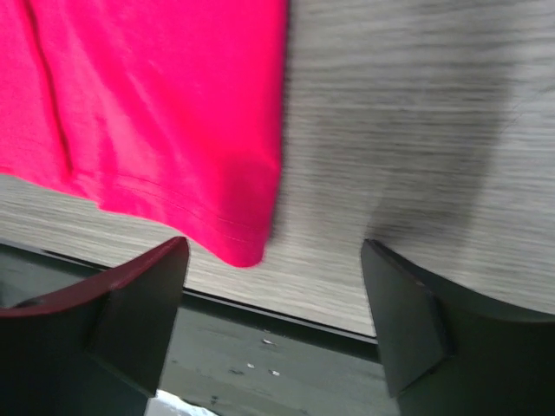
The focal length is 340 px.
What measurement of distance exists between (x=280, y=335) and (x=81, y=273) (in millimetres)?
172

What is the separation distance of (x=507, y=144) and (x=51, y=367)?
0.140m

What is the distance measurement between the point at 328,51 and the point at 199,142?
69 mm

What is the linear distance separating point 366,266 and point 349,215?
0.023 metres

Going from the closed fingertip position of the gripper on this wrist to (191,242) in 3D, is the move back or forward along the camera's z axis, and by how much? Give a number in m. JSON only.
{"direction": "forward", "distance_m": 0.050}

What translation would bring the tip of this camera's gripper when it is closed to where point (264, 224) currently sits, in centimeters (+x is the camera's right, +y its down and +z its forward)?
(-0.4, -1.0, 1.5)

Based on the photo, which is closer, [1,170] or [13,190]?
[1,170]

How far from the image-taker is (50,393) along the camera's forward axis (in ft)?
0.221

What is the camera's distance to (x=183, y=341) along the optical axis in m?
0.248

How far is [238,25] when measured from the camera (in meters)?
0.128

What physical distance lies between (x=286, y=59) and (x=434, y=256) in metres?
0.100

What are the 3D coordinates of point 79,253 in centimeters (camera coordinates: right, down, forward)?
(-15.3, 3.5, 25.8)

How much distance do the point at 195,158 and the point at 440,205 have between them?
0.108 metres

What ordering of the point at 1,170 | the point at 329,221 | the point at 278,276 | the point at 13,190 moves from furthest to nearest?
the point at 13,190
the point at 1,170
the point at 278,276
the point at 329,221

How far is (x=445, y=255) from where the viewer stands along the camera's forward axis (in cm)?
13.9

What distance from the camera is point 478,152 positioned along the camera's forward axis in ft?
0.386

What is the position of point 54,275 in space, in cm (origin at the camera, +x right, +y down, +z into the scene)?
(-19.1, 5.7, 28.6)

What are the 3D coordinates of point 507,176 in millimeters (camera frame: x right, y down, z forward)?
(80, -11, 117)

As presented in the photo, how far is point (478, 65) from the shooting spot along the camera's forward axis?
10.7 cm

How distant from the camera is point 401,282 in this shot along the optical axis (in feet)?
0.345

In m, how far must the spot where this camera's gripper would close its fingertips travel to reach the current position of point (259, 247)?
0.019

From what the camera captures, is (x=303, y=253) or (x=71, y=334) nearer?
(x=71, y=334)

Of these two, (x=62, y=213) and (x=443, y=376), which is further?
(x=62, y=213)

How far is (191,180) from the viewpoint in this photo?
166mm

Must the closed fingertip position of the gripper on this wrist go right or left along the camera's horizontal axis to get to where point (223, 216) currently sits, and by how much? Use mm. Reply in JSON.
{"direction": "left", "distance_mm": 24}

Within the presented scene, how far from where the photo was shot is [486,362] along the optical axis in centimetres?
6.2

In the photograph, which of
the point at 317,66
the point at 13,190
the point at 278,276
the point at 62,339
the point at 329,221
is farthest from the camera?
the point at 13,190
